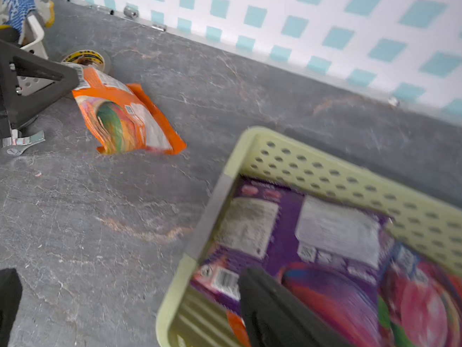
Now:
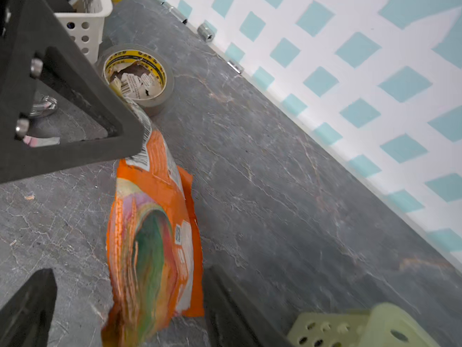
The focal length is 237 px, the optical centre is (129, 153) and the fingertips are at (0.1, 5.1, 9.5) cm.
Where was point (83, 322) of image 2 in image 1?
[93, 227]
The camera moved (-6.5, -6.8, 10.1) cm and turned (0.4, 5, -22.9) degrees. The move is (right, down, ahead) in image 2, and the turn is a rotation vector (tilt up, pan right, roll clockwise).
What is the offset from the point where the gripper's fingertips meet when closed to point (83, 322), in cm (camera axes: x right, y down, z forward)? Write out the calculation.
Same point in image 1: (93, 227)
Lens distortion: small
Without the rotation = (93, 227) rotated by (-0.4, -5, 22.9) degrees = (45, 206)
Parallax in y = 206 - 322 = -116 px
Pixels from centre = 206 - 153 = 53 px
Depth = (focal length * move down - pixels from centre * move ahead) / parallax = (237 * (-6.8) - 53 * 10.1) / (-116) = (-1611.6 - 535.3) / (-116) = -2146.9 / (-116) = 18.5 cm
Right of the camera ~ -3.6 cm
Down from the camera ~ 12.4 cm
Offset = (right, down, depth) - fingertips = (-3.6, 12.4, 18.5) - (0.1, 5.1, 9.5) = (-3.7, 7.3, 9.0) cm
Would closing now pinch that exact spot? no
